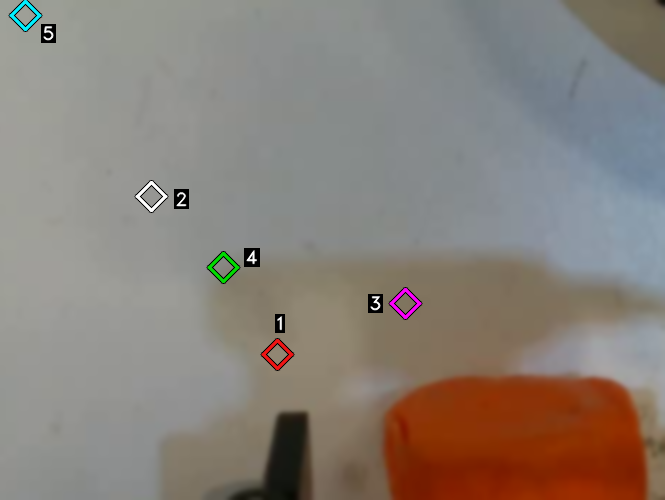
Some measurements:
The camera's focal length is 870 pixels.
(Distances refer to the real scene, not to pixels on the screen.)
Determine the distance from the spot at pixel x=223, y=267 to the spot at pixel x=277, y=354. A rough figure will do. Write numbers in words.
three centimetres

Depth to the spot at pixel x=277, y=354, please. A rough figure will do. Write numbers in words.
twenty-four centimetres

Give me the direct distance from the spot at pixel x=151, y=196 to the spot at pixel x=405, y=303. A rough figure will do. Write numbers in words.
eight centimetres

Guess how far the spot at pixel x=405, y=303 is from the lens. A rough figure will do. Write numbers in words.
twenty-three centimetres

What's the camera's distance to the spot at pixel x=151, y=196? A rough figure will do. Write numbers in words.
twenty-five centimetres

